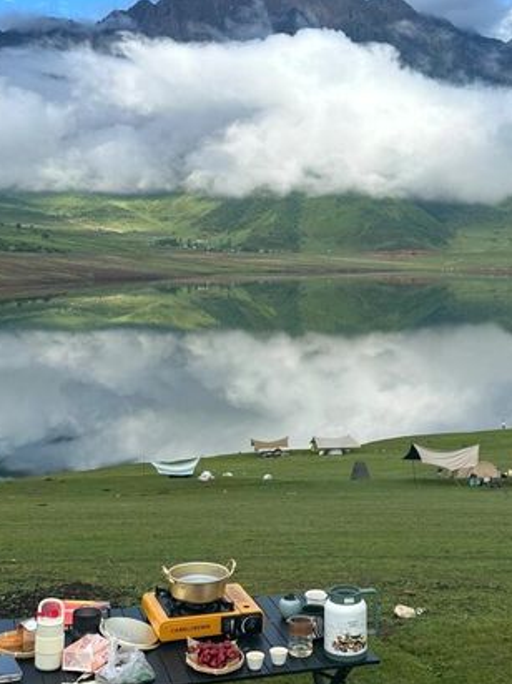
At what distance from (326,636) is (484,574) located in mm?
10119

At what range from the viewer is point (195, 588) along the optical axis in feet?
27.4

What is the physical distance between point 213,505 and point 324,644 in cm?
2297

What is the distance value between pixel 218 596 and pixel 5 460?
5655 centimetres

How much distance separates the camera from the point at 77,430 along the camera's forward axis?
72.4 m

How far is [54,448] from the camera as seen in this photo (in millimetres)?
65535

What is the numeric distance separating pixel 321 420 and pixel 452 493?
41798 millimetres

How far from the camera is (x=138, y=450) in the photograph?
64.0 metres

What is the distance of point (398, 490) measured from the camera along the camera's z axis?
117 ft

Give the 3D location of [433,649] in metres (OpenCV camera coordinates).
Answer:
(2.58, 4.47, 12.44)

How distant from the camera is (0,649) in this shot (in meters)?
8.11

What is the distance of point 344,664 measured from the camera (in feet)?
25.7

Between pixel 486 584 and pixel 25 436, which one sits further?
pixel 25 436

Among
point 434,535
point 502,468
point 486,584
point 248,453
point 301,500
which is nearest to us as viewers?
point 486,584

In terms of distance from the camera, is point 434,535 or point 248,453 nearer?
point 434,535

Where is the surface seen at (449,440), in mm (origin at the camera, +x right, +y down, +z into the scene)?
(12806, 6561, 55930)

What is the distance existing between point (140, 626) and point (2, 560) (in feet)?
40.7

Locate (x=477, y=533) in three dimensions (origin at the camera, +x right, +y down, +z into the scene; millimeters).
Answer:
(5943, 5139, 22708)

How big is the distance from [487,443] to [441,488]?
2004 centimetres

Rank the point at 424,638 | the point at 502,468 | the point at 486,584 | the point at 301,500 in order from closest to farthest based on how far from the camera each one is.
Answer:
the point at 424,638, the point at 486,584, the point at 301,500, the point at 502,468

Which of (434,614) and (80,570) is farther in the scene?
(80,570)

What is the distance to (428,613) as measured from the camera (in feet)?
46.5

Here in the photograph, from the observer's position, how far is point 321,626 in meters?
8.51
